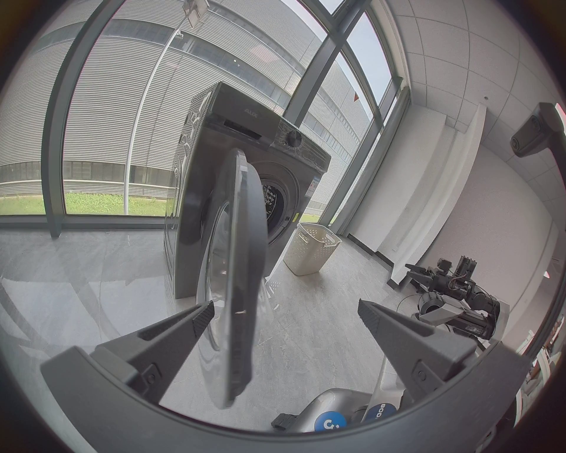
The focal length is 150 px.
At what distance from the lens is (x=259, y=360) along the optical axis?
51.7 cm

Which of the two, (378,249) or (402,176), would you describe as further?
(378,249)

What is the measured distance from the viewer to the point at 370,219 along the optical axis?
2421 mm

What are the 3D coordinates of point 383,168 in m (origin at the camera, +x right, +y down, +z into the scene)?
(1.674, -0.955, 2.171)

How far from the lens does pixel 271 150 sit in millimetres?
463

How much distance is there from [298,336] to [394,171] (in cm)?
265.8

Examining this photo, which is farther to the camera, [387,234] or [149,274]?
[387,234]

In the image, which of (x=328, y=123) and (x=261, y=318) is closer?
(x=261, y=318)

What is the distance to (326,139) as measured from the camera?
145.9cm

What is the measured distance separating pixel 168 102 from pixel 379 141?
2.620 m

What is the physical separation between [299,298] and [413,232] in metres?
2.519

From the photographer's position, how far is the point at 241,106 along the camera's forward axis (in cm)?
32.6

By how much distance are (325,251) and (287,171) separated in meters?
0.779

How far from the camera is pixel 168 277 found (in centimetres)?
65.1

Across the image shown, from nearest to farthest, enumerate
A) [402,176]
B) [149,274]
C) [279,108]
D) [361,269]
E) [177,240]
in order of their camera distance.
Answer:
1. [177,240]
2. [149,274]
3. [279,108]
4. [361,269]
5. [402,176]

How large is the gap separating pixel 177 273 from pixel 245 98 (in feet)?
2.041

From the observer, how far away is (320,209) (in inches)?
91.97

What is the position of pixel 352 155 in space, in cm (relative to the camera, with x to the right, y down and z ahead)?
(101.7, -102.5, 199.2)

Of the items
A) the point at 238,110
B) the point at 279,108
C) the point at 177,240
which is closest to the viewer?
the point at 238,110

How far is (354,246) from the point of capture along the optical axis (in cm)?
244.1

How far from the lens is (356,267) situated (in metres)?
1.771

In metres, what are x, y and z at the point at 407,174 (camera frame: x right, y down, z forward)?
(2.000, -0.836, 1.955)

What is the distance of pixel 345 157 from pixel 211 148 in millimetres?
2012
